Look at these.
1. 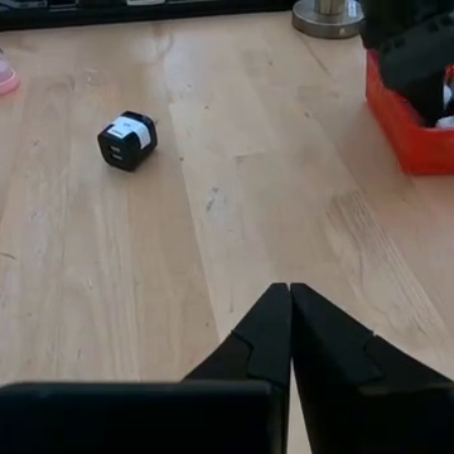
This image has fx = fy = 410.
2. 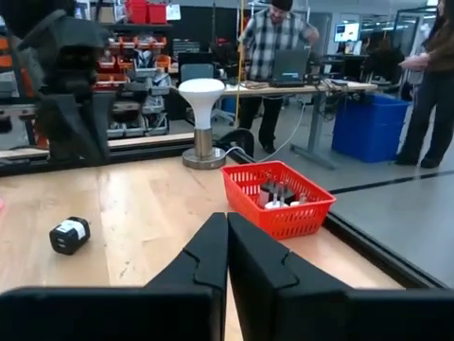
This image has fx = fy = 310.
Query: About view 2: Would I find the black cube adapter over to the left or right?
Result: left
